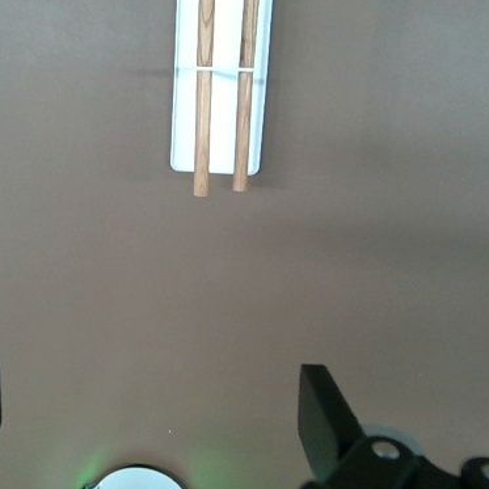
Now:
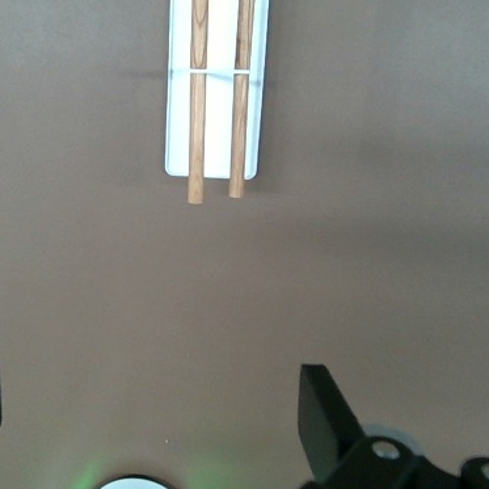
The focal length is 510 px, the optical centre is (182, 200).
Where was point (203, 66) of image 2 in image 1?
[209, 63]
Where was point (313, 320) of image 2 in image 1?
[314, 313]
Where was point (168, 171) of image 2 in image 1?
[173, 166]
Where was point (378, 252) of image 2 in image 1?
[377, 246]
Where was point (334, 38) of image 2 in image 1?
[336, 38]
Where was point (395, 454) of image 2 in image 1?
on the gripper
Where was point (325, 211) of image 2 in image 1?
[326, 207]
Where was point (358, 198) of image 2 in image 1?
[358, 194]
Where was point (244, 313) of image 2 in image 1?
[246, 306]
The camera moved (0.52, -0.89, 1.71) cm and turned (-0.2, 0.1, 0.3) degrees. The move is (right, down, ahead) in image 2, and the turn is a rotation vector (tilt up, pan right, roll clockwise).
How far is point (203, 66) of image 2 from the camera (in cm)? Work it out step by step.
In image 1: (209, 63)
Lens distortion: small
With the camera's turn undone = (209, 63) rotated by (0.2, -0.1, -0.3) degrees = (207, 61)
Disparity in y = 61 − 66 = -5 px, too small to triangulate
Estimated depth ≈ 44.4 cm
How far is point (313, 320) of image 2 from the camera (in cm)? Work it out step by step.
In image 1: (314, 313)
Lens distortion: small
With the camera's turn undone = (314, 313) rotated by (0.2, -0.1, -0.3) degrees = (314, 310)
Disparity in y = 310 − 320 = -10 px
Pixels from centre = 310 − 200 = 110 px
Depth = (focal length × move down − pixels from centre × move ahead) / disparity = (510 × (-0.89) − 110 × 1.71) / (-10) = (-453.9 − 188.1) / (-10) = -642 / (-10) = 64.2 cm
